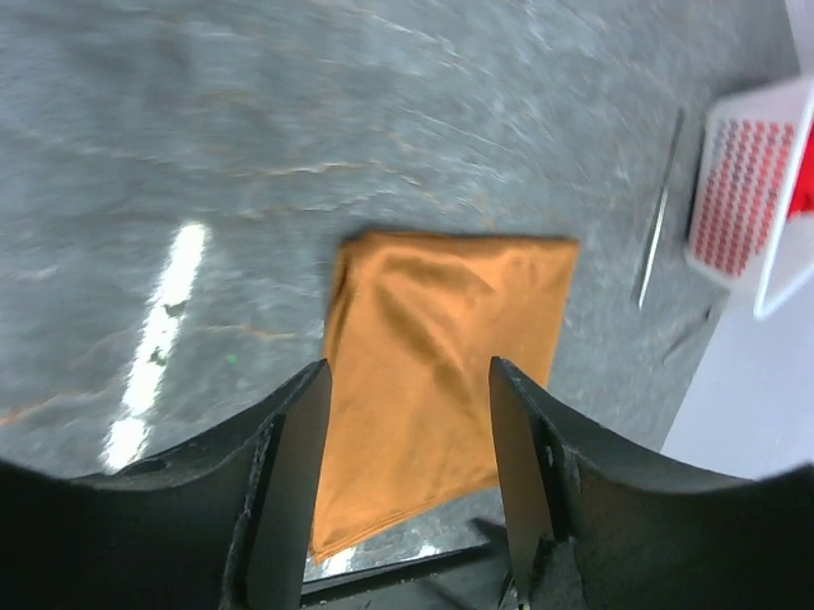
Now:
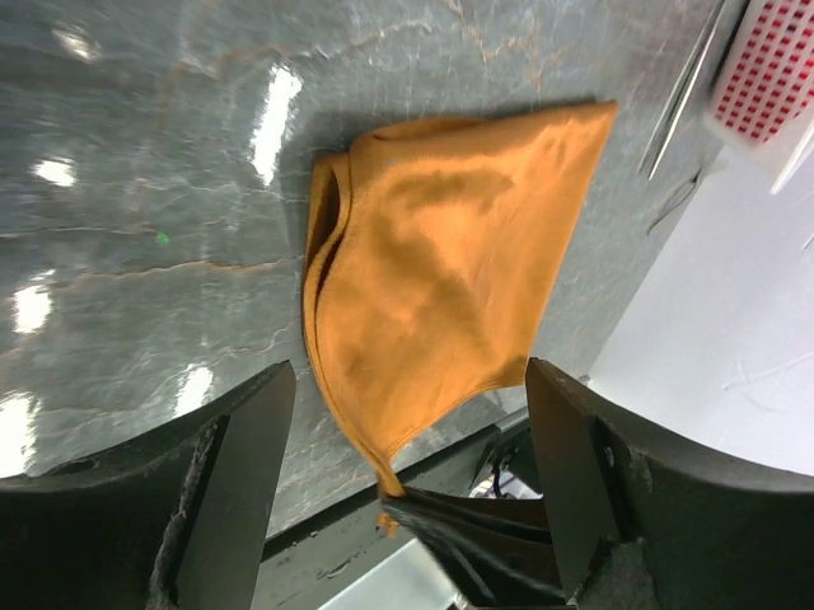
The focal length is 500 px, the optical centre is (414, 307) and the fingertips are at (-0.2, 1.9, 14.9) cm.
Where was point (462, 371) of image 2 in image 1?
[466, 458]
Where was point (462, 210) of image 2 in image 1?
[446, 297]
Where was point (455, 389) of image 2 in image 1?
[460, 475]
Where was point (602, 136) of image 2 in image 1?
[569, 266]
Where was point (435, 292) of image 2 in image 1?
[431, 365]
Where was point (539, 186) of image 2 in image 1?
[519, 296]
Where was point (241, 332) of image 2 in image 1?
[266, 381]
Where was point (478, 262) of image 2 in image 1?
[469, 349]
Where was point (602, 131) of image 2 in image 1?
[568, 261]
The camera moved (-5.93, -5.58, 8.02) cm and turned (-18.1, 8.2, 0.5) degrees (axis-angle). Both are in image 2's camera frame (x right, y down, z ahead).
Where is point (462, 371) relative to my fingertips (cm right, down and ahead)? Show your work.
In image 1: (466, 458)
Lens distortion: small
Without the rotation = (466, 458) rotated by (18.1, -8.2, -0.5) degrees = (394, 295)
Shift in y = 295 - 371 = -76 px
Pixels from centre = 295 - 307 = -12 px
Depth = (focal length × move down - pixels from centre × move ahead) / shift = (500 × (-5.58) - (-12) × 8.02) / (-76) = (-2790 - (-96.24)) / (-76) = -2693.76 / (-76) = 35.4 cm
Right of the camera = (x - centre x) × depth / focal length = (462 - 414) × 35.4 / 500 = 3.4 cm
Down from the camera = (y - centre y) × depth / focal length = (371 - 307) × 35.4 / 500 = 4.5 cm
Offset = (right, down, depth) - fingertips = (3.4, 4.5, 35.4) - (-0.2, 1.9, 14.9) = (3.6, 2.6, 20.5) cm
Is that point where the fingertips would close? no
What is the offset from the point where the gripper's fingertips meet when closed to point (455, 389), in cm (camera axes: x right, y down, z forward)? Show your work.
In image 1: (460, 475)
Lens distortion: small
Without the rotation = (460, 475) rotated by (18.1, -8.2, -0.5) degrees = (388, 311)
Shift in y = 311 - 389 = -78 px
Pixels from centre = 311 - 307 = 4 px
Depth = (focal length × move down - pixels from centre × move ahead) / shift = (500 × (-5.58) - 4 × 8.02) / (-78) = (-2790 - 32.08) / (-78) = -2822.08 / (-78) = 36.2 cm
Right of the camera = (x - centre x) × depth / focal length = (455 - 414) × 36.2 / 500 = 3.0 cm
Down from the camera = (y - centre y) × depth / focal length = (389 - 307) × 36.2 / 500 = 5.9 cm
Offset = (right, down, depth) - fingertips = (3.0, 5.9, 36.2) - (-0.2, 1.9, 14.9) = (3.2, 4.0, 21.3) cm
Is that point where the fingertips would close? no
